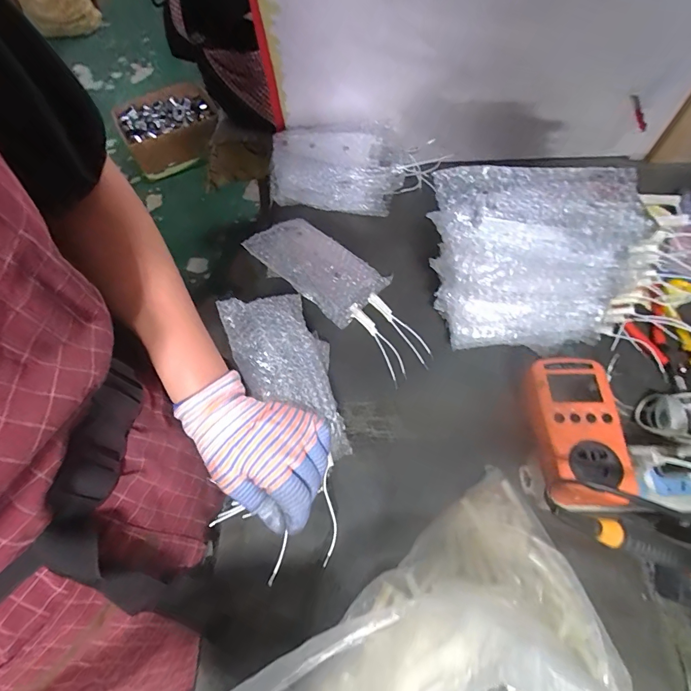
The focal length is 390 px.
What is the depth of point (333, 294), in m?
0.459
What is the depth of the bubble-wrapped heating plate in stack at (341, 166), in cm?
56.7
